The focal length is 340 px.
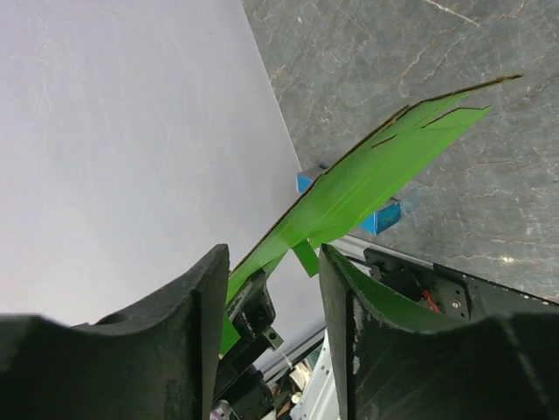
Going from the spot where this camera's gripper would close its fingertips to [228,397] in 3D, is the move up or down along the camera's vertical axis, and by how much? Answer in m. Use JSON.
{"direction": "down", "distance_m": 0.180}

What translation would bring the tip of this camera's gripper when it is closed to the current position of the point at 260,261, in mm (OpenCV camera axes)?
(-9, 14, 71)

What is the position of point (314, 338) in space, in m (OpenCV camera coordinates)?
(0.091, 0.321, 0.859)

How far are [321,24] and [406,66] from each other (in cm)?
14.6

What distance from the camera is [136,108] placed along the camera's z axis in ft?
1.996

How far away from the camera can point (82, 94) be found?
1.865 ft

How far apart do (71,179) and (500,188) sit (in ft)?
2.073

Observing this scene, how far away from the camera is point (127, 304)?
2.174ft

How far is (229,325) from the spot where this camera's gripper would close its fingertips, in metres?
0.126

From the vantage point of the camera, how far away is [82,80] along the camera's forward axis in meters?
0.565

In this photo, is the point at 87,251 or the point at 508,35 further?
the point at 87,251

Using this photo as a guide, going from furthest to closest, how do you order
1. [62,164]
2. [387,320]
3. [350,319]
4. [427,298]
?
1. [62,164]
2. [427,298]
3. [350,319]
4. [387,320]

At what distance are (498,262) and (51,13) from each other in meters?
0.729

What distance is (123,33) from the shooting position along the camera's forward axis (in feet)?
1.900

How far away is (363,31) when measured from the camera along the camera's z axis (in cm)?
40.1

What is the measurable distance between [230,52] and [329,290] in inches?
25.45

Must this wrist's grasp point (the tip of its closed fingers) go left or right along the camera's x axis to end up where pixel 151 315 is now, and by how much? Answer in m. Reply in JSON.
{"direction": "left", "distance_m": 0.027}

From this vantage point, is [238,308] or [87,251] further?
[87,251]

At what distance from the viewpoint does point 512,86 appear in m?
0.296

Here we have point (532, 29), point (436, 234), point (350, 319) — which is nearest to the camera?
point (350, 319)

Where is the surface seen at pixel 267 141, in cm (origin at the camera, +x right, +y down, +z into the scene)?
(-2.2, -14.7, 73.0)

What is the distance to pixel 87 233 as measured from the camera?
610mm

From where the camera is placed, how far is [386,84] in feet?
1.349

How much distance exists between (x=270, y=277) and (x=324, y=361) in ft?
1.008

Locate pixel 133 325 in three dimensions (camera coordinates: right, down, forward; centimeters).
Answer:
(-2.9, 2.3, 6.8)

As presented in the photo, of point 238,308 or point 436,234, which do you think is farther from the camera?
point 436,234

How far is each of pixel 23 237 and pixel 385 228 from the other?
591 millimetres
